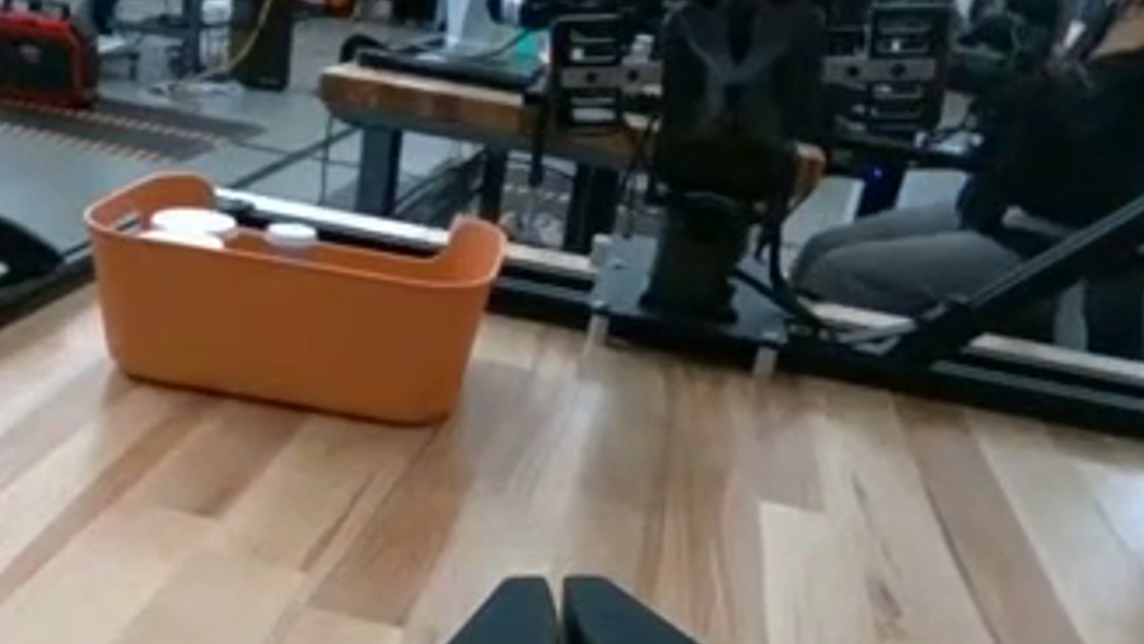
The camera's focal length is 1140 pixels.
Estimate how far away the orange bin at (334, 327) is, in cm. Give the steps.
Real size ≈ 18.2 cm
Opposite edges: (97, 268), (477, 328)
Size in the image = sqrt((477 - 97)^2 + (328 - 268)^2) = 385 px
Depth = focal length * real size / size in the image = 1140 * 18.2 / 385 = 53.9 cm
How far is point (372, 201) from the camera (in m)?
1.815
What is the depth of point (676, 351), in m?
0.719
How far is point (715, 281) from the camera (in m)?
0.716
